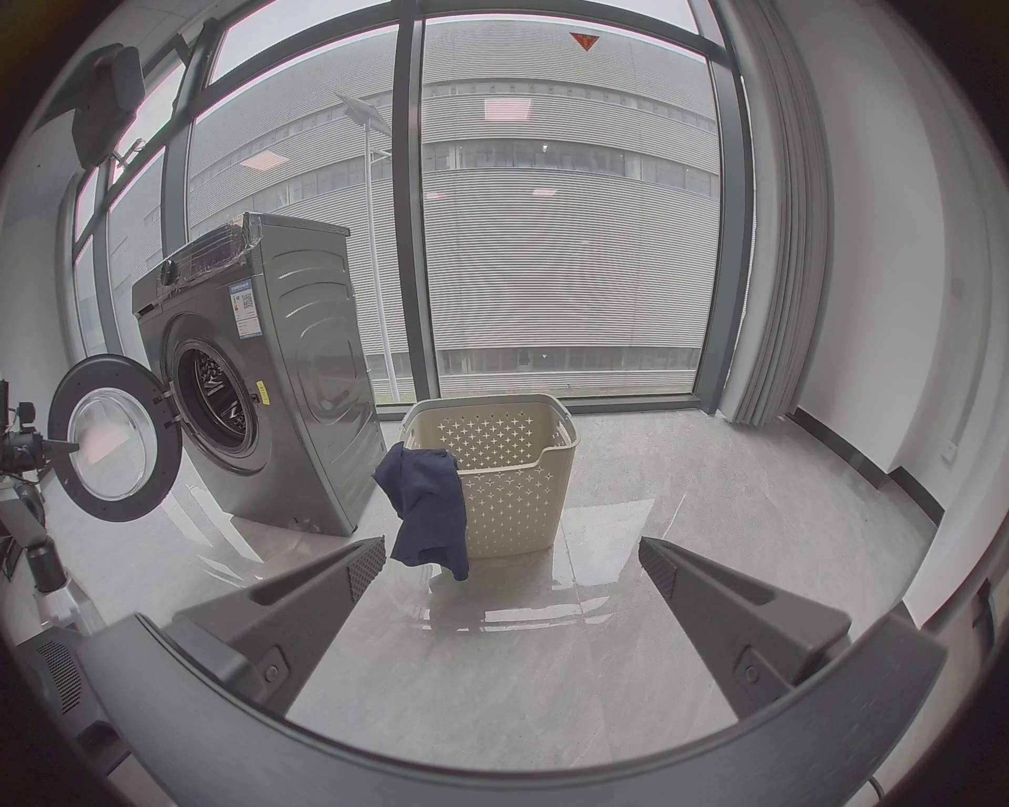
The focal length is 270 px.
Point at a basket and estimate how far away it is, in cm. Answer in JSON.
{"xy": [504, 473], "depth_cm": 51.1}
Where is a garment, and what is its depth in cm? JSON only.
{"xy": [428, 511], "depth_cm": 45.9}
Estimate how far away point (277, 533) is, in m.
0.659
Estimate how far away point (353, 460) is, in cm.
73.5
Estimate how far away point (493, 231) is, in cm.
102.6
